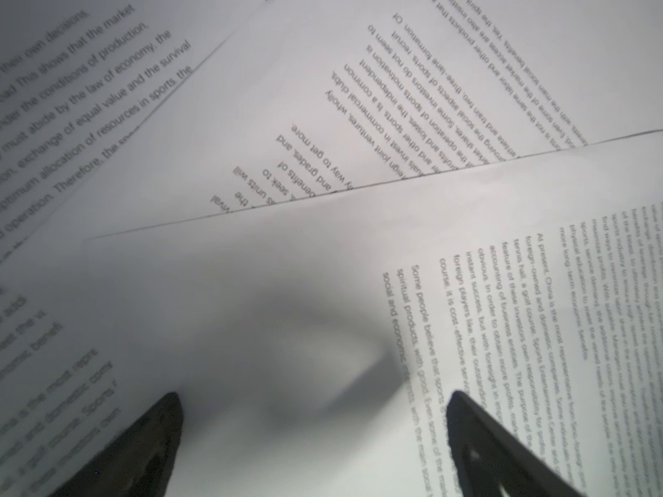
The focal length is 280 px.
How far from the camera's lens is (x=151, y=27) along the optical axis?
0.303 ft

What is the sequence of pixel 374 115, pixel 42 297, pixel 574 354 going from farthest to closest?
pixel 574 354, pixel 374 115, pixel 42 297

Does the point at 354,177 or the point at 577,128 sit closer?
the point at 354,177

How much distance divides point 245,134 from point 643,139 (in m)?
0.193

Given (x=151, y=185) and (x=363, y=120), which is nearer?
(x=151, y=185)

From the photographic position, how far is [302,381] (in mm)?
104

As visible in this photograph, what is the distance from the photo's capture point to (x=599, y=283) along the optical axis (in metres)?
0.141

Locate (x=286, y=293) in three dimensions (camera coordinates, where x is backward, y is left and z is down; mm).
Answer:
(-103, 17, 16)

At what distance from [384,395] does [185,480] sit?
0.249 ft

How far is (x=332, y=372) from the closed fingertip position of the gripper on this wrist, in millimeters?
16

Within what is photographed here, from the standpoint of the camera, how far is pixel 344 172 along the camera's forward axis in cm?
10.9

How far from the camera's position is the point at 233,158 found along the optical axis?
99 millimetres

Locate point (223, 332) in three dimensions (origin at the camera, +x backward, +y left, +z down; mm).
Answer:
(-97, 38, 28)

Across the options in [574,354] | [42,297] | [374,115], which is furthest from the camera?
[574,354]

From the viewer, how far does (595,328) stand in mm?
140

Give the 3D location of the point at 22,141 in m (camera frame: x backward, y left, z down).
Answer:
(-0.082, 0.098, -0.032)

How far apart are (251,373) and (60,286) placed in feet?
0.222

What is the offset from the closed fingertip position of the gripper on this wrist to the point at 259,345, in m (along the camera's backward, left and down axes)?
(-0.006, 0.019, -0.018)

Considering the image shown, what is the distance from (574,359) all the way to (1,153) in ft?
0.768

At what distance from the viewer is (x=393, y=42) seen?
11.6 centimetres

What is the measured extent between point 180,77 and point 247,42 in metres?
0.027

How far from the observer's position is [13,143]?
8.1 centimetres

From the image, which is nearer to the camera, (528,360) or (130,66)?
(130,66)

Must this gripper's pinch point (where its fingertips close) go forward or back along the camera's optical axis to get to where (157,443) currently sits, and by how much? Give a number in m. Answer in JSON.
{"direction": "back", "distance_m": 0.017}

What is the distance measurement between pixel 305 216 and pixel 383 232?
0.106 ft

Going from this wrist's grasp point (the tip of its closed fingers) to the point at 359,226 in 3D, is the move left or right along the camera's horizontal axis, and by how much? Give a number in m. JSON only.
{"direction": "right", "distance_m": 0.018}

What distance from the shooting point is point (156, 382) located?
3.57 inches
